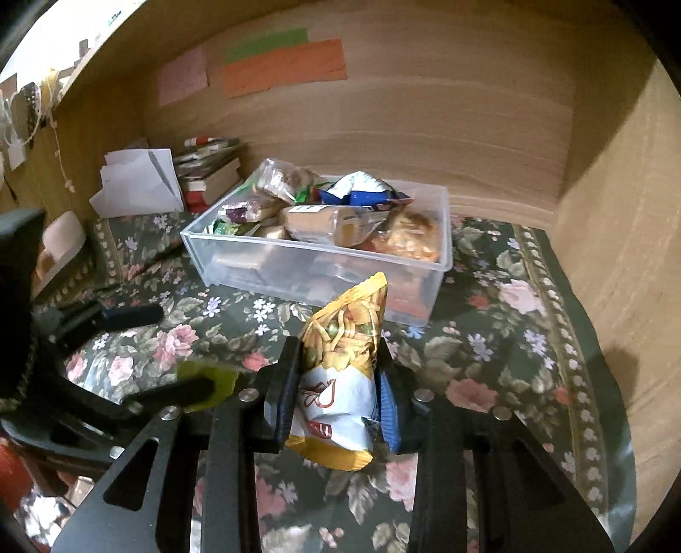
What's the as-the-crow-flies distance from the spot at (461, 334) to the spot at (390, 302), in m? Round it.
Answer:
Roughly 0.07 m
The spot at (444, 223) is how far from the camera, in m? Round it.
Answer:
Roughly 0.21 m
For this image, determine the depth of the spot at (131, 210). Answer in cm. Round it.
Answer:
Roughly 35 cm
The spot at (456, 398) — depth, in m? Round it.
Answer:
Roughly 0.16 m
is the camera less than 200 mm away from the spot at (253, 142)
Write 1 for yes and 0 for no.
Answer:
0
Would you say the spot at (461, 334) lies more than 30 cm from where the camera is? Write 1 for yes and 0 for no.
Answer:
0
